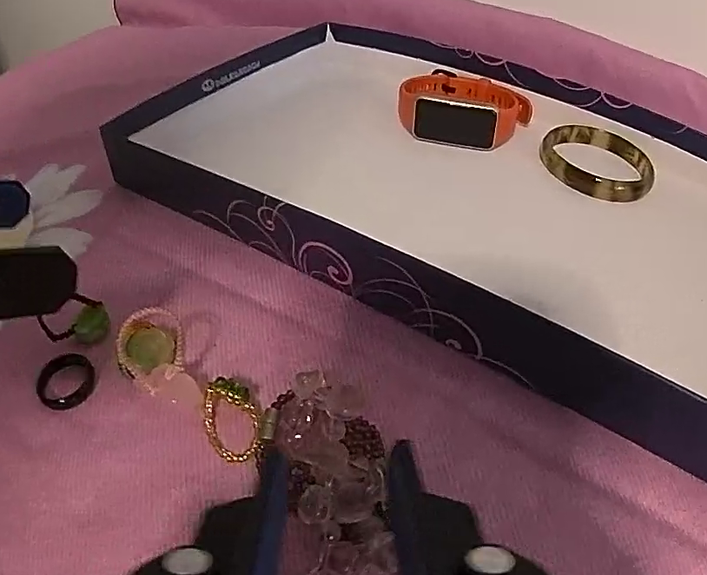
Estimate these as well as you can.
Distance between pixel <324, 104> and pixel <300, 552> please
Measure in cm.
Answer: 24.8
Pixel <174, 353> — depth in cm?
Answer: 16.7
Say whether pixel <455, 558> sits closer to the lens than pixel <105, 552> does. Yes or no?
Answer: Yes.
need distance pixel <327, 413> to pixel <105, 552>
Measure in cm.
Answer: 7.5
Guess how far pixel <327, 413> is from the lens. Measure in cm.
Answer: 14.3
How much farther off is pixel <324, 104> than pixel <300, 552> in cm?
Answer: 17.5
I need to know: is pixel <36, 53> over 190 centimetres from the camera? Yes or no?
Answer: No.
